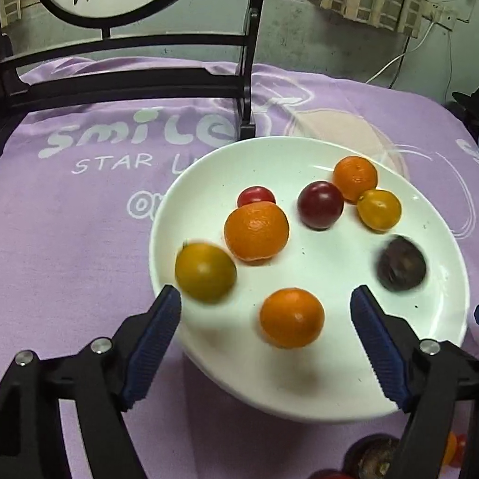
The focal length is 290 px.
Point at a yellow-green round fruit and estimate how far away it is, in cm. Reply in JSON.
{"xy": [205, 270], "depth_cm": 15.9}
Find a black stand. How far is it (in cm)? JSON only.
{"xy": [203, 81], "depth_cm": 31.9}
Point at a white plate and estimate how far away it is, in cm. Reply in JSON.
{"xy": [320, 382], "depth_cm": 15.6}
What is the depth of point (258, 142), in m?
0.272
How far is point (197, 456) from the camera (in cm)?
12.0
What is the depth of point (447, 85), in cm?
98.3
